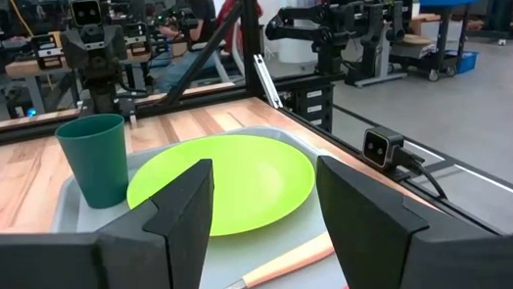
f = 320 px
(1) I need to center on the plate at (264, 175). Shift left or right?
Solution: right
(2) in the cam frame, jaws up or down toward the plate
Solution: down
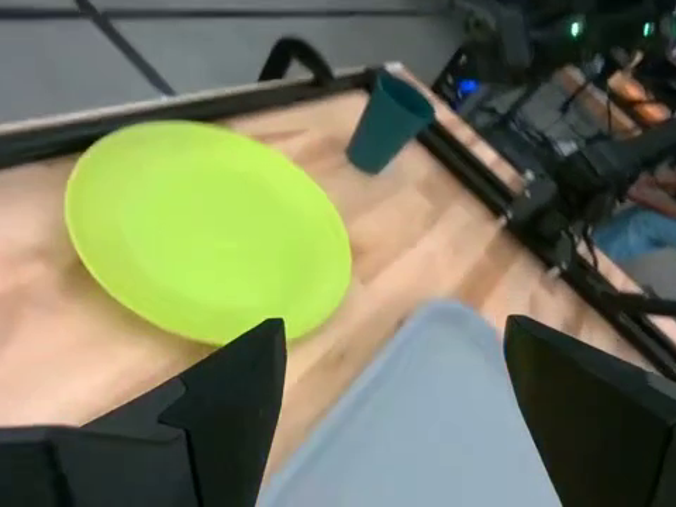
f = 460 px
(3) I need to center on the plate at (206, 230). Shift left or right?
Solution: left
